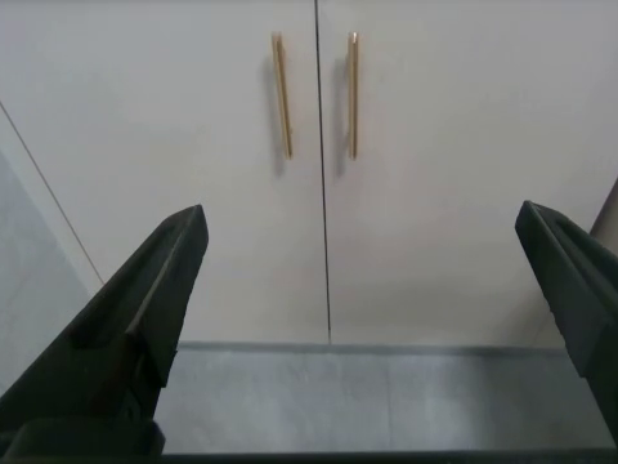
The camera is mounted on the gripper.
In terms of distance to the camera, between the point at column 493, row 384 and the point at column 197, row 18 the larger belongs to the point at column 493, row 384.
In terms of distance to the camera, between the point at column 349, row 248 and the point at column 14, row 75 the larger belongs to the point at column 349, row 248.
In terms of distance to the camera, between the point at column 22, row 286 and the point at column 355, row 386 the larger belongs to the point at column 355, row 386.
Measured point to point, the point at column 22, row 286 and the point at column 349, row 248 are 48 centimeters apart.
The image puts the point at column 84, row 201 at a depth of 64 centimeters.
